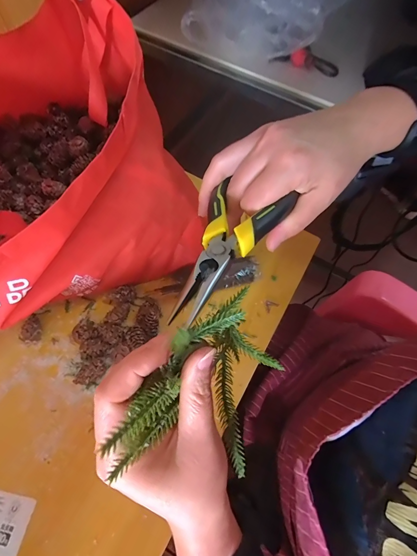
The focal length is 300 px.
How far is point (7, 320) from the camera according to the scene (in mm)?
286

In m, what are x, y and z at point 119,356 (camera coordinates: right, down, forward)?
(-0.104, 0.092, 0.354)

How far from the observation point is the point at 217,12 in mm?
553

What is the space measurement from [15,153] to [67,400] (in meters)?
0.339

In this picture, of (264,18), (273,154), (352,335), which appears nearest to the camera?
(273,154)

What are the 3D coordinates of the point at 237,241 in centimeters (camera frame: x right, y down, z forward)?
(1.9, -2.4, 19.5)

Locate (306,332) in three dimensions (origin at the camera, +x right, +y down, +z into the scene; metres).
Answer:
(0.142, 0.079, 0.440)

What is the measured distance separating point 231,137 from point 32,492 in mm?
777

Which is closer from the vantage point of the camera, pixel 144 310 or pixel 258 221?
pixel 258 221

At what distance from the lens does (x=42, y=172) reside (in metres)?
0.427

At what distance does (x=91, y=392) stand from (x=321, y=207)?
0.312m

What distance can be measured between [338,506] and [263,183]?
217 mm

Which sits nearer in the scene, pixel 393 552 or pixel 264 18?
pixel 393 552

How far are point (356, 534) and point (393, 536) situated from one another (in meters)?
0.020

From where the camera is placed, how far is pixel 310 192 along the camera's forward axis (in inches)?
8.40

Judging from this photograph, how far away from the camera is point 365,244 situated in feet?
2.263

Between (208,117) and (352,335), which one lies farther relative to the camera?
(208,117)

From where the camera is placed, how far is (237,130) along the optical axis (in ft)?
2.400

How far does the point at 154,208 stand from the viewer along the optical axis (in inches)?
14.15

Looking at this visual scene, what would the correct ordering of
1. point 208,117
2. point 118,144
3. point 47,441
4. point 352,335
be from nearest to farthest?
point 118,144
point 47,441
point 352,335
point 208,117

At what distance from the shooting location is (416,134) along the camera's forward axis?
0.225 m

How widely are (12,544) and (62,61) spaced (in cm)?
53.0

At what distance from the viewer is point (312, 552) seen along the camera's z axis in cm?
19.6
